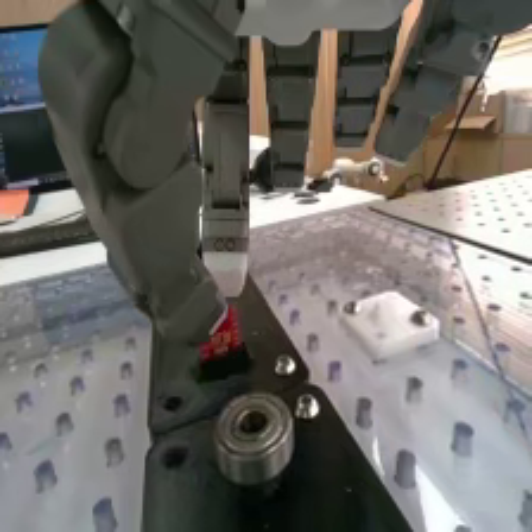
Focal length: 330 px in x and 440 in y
nearest pick (the black plate, the white block) = The black plate
the round metal knob - width = 23 millimeters
